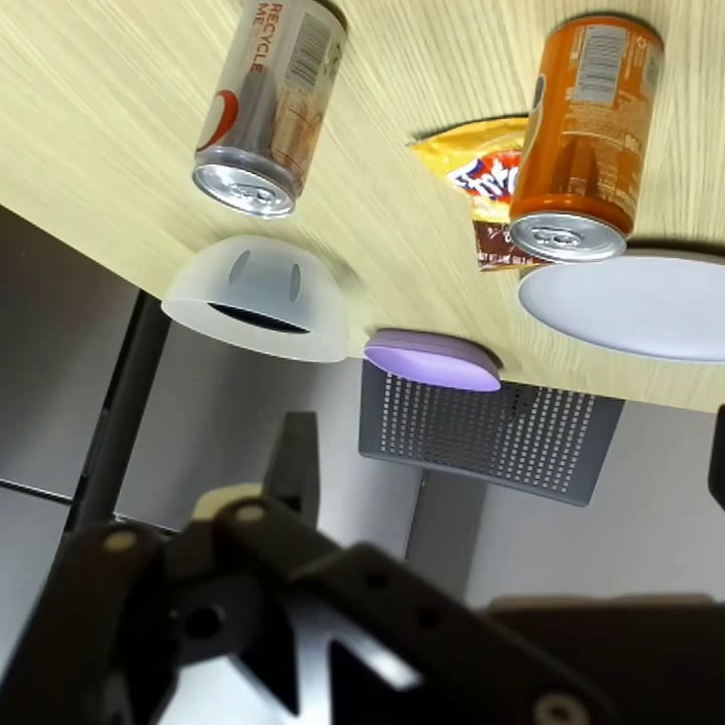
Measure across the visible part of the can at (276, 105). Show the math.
Actual span ~ 5.1 cm
Edge pixels: (217, 88), (323, 119)
Span in the image = sqrt((323 - 217)**2 + (119 - 88)**2) = 110 px
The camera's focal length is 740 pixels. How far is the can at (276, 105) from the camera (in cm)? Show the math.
Distance from the camera = focal length * actual span / span in the image = 740 * 5.1 / 110 = 34.3 cm
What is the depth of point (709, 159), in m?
0.400
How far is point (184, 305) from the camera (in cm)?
74.7
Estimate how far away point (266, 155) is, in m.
0.333
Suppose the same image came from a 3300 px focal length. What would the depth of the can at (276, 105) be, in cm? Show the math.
Distance from the camera = focal length * actual span / span in the image = 3300 * 5.1 / 110 = 153.0 cm
